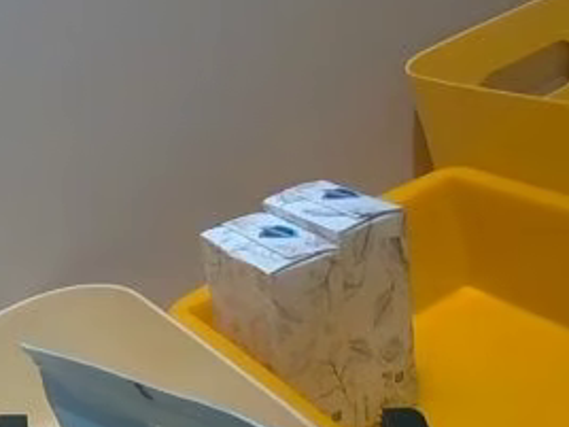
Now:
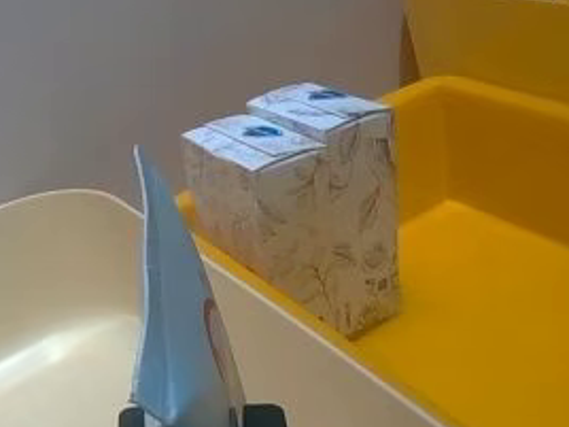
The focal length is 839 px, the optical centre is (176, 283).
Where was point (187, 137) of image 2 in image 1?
[206, 236]
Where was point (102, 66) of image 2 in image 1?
[123, 166]
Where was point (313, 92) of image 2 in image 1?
[326, 191]
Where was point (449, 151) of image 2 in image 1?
[463, 240]
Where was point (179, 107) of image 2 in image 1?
[198, 201]
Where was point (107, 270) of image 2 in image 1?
[129, 362]
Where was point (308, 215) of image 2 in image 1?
[324, 314]
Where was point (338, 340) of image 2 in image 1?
out of view
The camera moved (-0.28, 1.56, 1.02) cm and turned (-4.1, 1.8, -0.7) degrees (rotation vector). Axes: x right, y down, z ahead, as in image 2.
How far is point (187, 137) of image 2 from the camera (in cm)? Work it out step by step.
Match in image 1: (206, 236)
Lens distortion: small
Corrected for the turn = (206, 236) rotated by (4.1, -1.8, 0.7) degrees = (181, 176)
Disparity in y = 176 - 137 = 39 px
Pixels from centre = 176 - 283 = -107 px
Depth = (focal length × move down - pixels from centre × move ahead) / disparity = (839 × 1.56 - (-107) × 1.02) / 39 = (1308.84 - (-109.14)) / 39 = 1417.98 / 39 = 36.4 cm
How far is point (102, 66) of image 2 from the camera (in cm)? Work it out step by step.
Match in image 1: (123, 166)
Lens distortion: small
Corrected for the turn = (123, 166) rotated by (4.1, -1.8, 0.7) degrees = (97, 103)
Disparity in y = 103 - 66 = 37 px
Pixels from centre = 103 - 283 = -180 px
Depth = (focal length × move down - pixels from centre × move ahead) / disparity = (839 × 1.56 - (-180) × 1.02) / 37 = (1308.84 - (-183.6)) / 37 = 1492.44 / 37 = 40.3 cm
